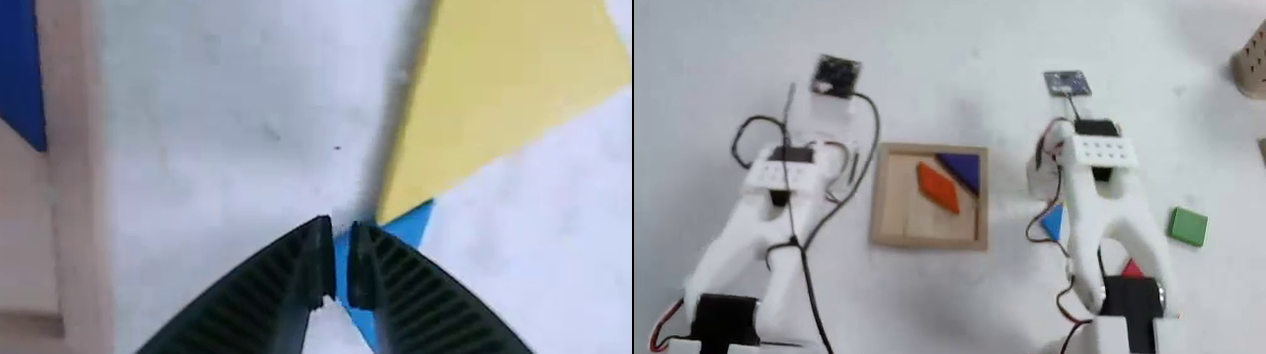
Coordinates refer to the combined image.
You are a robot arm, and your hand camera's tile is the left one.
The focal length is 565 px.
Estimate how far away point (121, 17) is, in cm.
12.7
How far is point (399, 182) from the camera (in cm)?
13.0
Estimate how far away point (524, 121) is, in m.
0.124
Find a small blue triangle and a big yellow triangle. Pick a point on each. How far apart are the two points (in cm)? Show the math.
Small blue triangle: pixel (403, 224), depth ≈ 13.5 cm
Big yellow triangle: pixel (513, 53), depth ≈ 11.9 cm
Gap across the image ≈ 4.4 cm
Depth gap = 13.5 - 11.9 = 1.6 cm
Distance = sqrt(gap across the image^2 + depth gap^2) = sqrt(4.4^2 + 1.6^2) = 4.7 cm
